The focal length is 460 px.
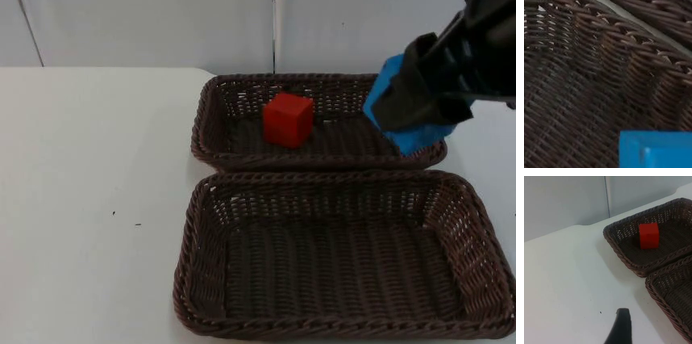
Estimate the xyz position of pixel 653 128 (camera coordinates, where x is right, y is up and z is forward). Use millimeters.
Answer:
(31, -31, 327)

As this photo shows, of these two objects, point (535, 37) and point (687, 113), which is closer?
point (687, 113)

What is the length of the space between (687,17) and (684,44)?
0.055ft

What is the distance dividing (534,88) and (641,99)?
3.06 inches

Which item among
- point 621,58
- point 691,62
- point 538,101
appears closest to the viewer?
point 691,62

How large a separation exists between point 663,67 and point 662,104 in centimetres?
3.4

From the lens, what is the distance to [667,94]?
31.0cm

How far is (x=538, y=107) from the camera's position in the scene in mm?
333

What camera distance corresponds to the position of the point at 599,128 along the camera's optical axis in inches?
12.97

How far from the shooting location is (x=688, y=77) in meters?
0.291

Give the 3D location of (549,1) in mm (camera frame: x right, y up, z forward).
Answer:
(-40, 57, 316)

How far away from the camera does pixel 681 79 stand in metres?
0.293

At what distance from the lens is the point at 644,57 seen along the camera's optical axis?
0.983 ft

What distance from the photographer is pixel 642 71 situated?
12.21 inches

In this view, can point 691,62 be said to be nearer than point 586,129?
Yes

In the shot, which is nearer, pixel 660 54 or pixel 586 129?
pixel 660 54

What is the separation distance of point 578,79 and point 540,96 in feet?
0.102

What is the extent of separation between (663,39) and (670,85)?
3.4 cm

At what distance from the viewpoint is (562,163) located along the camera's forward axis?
32.2 centimetres

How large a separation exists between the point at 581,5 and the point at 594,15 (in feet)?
0.037

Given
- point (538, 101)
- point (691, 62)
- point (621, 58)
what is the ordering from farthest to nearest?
point (538, 101) > point (621, 58) > point (691, 62)

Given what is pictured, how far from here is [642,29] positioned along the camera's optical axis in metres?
0.302

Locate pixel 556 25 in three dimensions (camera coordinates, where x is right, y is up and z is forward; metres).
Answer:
(-0.037, 0.042, 0.330)
